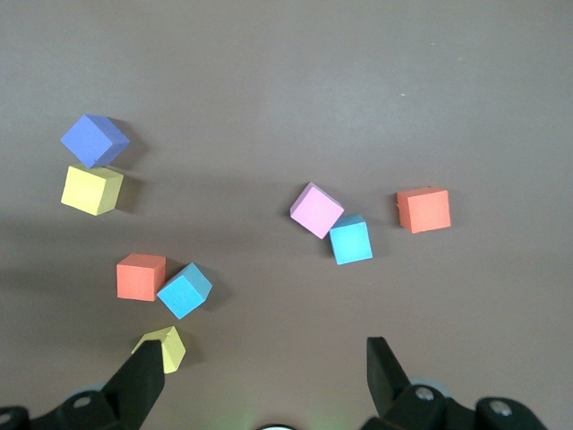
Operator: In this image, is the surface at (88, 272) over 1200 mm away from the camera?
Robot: Nope.
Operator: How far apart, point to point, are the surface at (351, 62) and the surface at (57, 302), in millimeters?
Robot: 676 mm.
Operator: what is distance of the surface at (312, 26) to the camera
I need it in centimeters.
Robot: 53.9 cm.
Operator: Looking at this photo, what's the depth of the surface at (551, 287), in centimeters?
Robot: 62.4 cm.
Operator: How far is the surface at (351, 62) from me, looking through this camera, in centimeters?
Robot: 54.9 cm.
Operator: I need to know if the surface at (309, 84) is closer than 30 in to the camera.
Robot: Yep.
